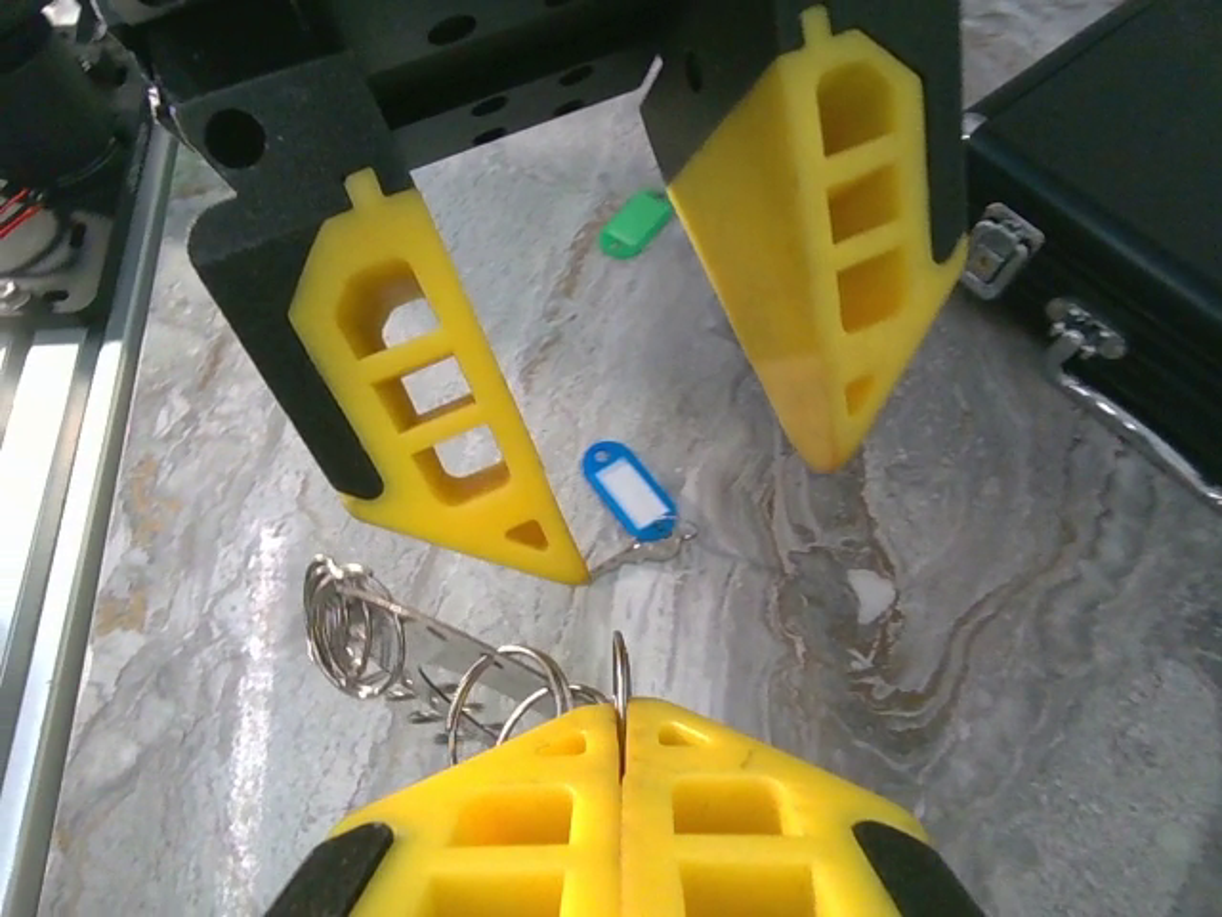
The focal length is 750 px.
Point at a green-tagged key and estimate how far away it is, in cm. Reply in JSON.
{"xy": [642, 218], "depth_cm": 36.5}
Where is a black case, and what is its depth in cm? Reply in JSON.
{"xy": [1096, 148], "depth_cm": 30.9}
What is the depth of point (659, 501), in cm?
29.8
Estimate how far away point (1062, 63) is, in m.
0.336
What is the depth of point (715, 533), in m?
0.297
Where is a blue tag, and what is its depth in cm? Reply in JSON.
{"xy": [617, 476], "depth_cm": 30.2}
